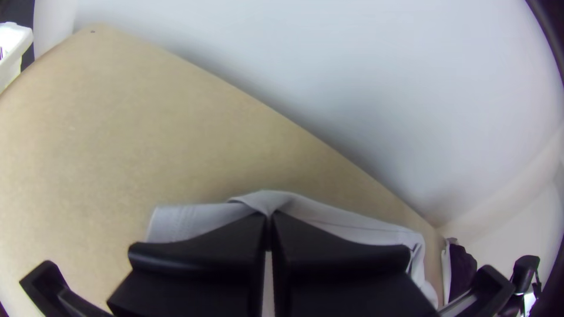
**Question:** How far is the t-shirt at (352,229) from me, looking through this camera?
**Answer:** 21.4 cm

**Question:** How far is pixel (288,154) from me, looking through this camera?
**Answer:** 21.7 cm

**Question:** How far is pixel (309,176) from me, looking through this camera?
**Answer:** 21.6 cm

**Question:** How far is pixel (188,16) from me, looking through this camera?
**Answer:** 32.4 cm

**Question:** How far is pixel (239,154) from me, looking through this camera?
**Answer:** 17.9 cm

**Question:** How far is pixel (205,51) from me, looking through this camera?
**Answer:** 38.9 cm

